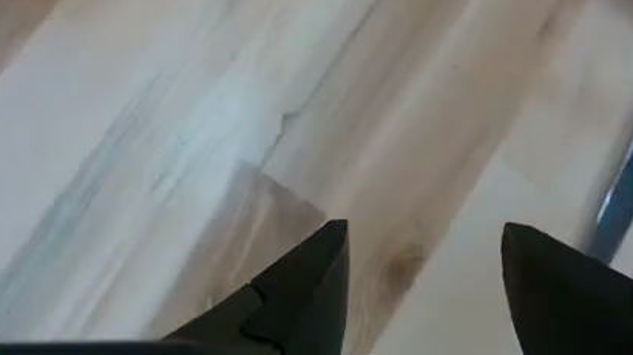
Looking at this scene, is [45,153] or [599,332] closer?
[599,332]

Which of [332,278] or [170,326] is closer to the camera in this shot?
[332,278]

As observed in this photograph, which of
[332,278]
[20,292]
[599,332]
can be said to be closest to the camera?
[599,332]

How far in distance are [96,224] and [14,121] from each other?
4.8 cm

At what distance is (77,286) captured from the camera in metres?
0.196

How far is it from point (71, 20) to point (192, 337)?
17.5 centimetres

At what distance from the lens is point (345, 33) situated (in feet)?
0.660

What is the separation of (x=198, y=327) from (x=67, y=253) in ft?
0.495

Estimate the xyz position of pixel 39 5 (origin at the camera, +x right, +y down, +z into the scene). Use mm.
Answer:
(-104, -65, 199)

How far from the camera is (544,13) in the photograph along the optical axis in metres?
0.203

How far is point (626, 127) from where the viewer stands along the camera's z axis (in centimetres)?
20.2

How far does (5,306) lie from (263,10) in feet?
0.473

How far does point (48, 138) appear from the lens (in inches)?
7.78

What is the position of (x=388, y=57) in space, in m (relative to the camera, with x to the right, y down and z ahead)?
(0.030, -0.049, 0.201)

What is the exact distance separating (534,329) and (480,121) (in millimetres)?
129

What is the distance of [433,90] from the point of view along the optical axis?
0.660 ft

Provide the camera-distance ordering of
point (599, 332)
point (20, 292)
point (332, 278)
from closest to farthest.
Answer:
point (599, 332) < point (332, 278) < point (20, 292)

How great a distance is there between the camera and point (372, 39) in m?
0.201

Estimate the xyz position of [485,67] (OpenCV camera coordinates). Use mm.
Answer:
(71, -47, 202)

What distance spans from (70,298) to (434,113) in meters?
0.154

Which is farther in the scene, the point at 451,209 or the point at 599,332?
the point at 451,209

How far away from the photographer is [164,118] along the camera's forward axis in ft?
0.652

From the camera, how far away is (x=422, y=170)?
0.200m
